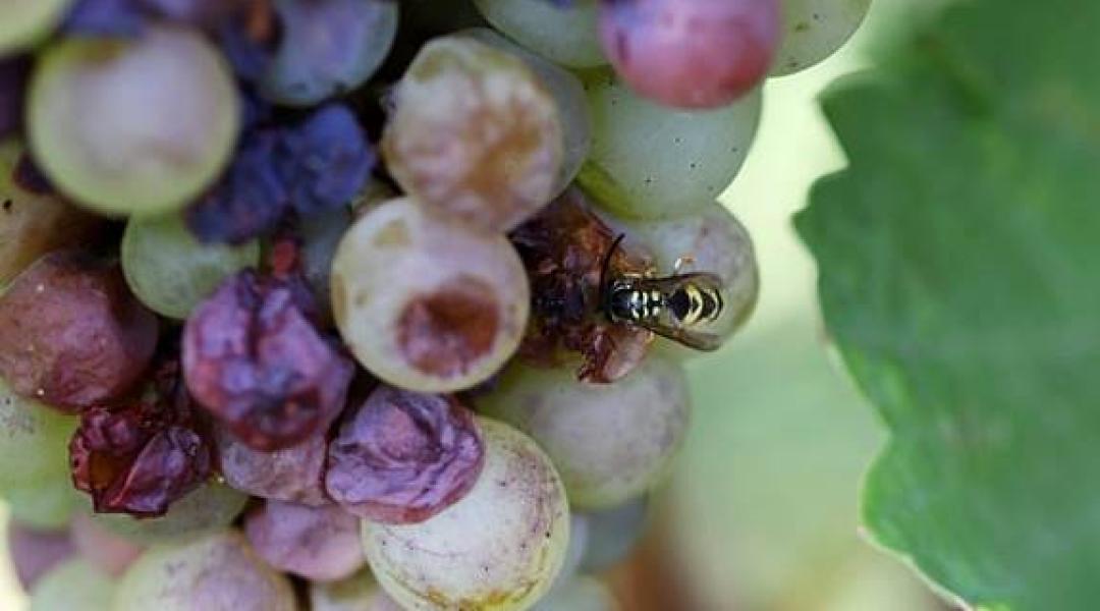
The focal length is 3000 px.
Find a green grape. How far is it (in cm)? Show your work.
Position in the image: (133, 119)
Opposite edges: (28, 125), (238, 112)
Apparent span = sqrt((238 - 28)^2 + (125 - 112)^2) = 210 px
Actual span ≈ 1.5 cm
Depth = focal length * actual span / apparent span = 3000 * 1.5 / 210 = 21.4 cm
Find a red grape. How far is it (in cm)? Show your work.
Position in the image: (403, 456)
Opposite edges: (326, 483), (479, 432)
Apparent span = sqrt((479 - 326)^2 + (483 - 432)^2) = 161 px
Actual span ≈ 1.3 cm
Depth = focal length * actual span / apparent span = 3000 * 1.3 / 161 = 24.2 cm
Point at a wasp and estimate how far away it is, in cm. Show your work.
Position in the image: (664, 302)
Opposite edges: (600, 282), (717, 319)
Apparent span = sqrt((717 - 600)^2 + (319 - 282)^2) = 123 px
Actual span ≈ 1.1 cm
Depth = focal length * actual span / apparent span = 3000 * 1.1 / 123 = 26.8 cm
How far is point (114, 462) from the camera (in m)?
0.251
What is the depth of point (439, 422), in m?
0.246
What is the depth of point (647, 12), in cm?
21.9
